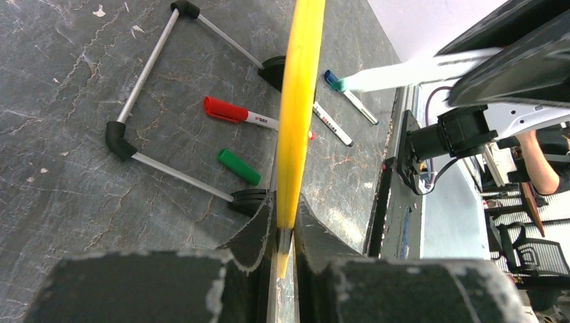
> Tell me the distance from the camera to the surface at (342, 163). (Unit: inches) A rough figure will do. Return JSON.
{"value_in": 15}
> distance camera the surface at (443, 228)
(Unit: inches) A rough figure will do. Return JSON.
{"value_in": 24}
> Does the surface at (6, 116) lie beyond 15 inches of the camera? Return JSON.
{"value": false}
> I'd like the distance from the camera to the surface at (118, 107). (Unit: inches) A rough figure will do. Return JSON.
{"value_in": 8}
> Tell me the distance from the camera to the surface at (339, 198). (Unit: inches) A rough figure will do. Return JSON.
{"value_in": 14}
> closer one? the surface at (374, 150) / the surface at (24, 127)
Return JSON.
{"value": "surface at (24, 127)"}
